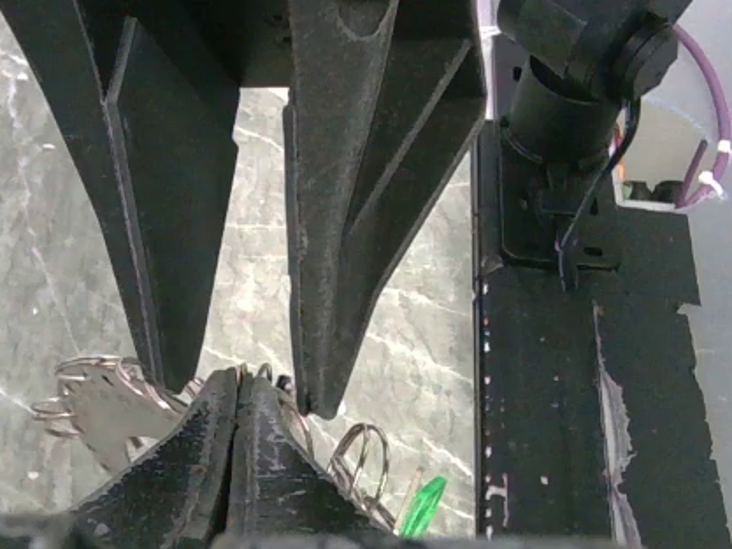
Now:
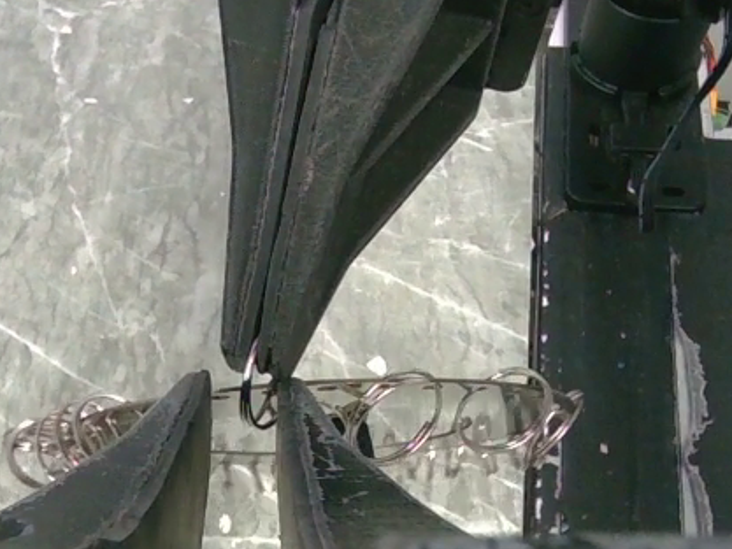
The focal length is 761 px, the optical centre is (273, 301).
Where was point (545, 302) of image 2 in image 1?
[487, 348]
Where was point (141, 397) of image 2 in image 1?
[109, 437]
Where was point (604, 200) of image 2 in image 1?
[535, 257]
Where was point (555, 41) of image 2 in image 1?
[488, 114]
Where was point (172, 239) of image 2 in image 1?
hidden
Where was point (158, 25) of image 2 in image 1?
hidden
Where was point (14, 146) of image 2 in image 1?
out of view
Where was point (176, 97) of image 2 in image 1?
hidden
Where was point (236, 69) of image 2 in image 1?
moved
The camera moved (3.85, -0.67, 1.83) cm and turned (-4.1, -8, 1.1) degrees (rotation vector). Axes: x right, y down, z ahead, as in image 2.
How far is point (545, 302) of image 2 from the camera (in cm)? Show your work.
Match in image 1: (487, 348)
Lens distortion: small
With the camera's turn undone = (487, 348) rotated by (4.1, 8, -1.1) degrees = (607, 289)
Disparity in x = 607 - 545 = 62 px
Pixels from centre = 607 - 273 = 334 px
Depth = (focal length · move right - pixels from centre · move ahead) / disparity = (761 · 3.85 - 334 · 1.83) / 62 = (2929.85 - 611.22) / 62 = 2318.63 / 62 = 37.4 cm
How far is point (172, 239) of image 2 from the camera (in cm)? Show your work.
Match in image 1: hidden, so can't triangulate
Depth ≈ 43.4 cm
